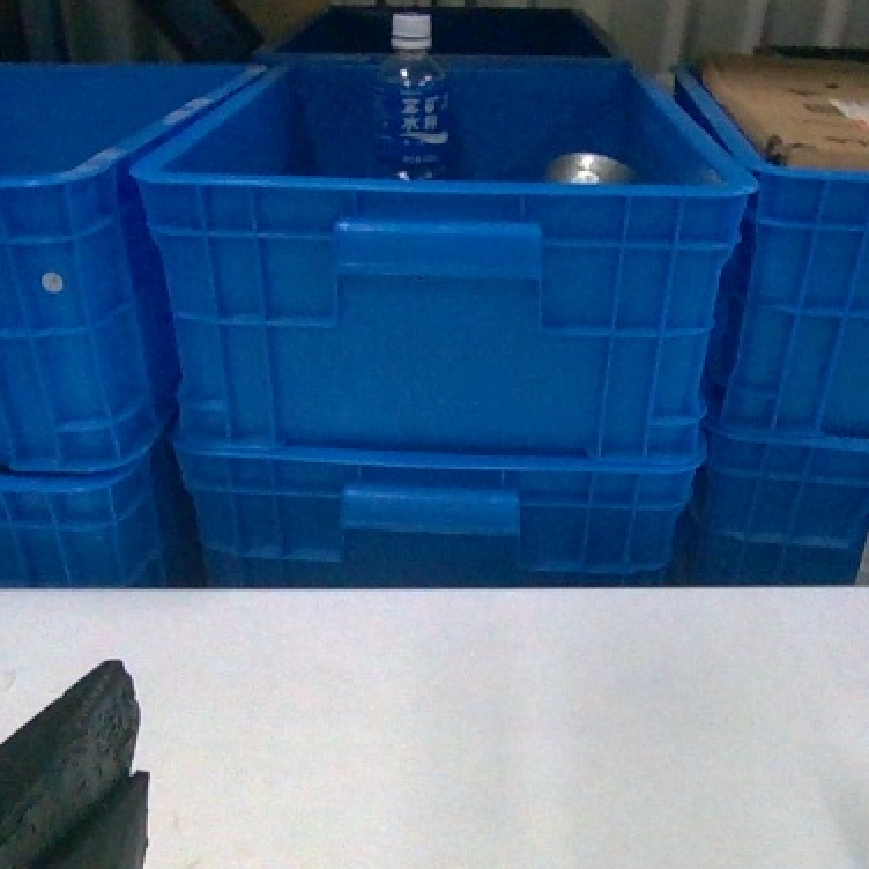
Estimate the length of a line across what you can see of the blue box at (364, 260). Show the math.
True span ≈ 28.6 cm
Endpoints: (165, 260), (724, 260)
Span in pixels = 724 − 165 = 559 px
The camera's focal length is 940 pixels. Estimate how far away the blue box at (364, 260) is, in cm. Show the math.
Depth = focal length × true span / span in pixels = 940 × 28.6 / 559 = 48.1 cm
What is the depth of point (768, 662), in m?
0.47
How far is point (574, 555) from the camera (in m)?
0.56
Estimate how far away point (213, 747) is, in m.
0.41
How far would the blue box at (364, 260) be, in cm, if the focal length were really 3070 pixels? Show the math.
Depth = focal length × true span / span in pixels = 3070 × 28.6 / 559 = 157.1 cm
